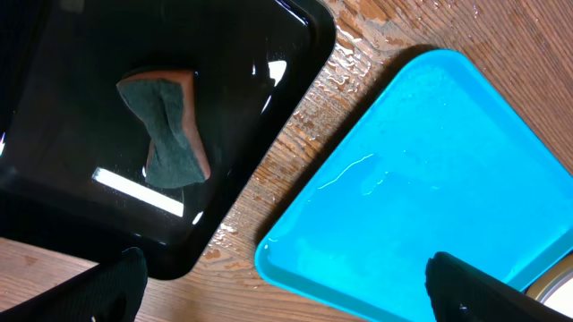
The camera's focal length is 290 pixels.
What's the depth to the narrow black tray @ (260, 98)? 25.1 centimeters.
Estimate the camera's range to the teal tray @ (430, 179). 32.6 centimeters.
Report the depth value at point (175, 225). 28.9 centimeters.
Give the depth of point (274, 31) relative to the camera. 23.0 centimeters.
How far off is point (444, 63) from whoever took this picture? 26.4 centimeters.
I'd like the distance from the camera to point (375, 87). 27.1 centimeters.
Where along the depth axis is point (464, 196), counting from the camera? 34.8 centimeters.
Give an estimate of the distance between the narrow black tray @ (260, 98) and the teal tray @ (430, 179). 21.2 centimeters.
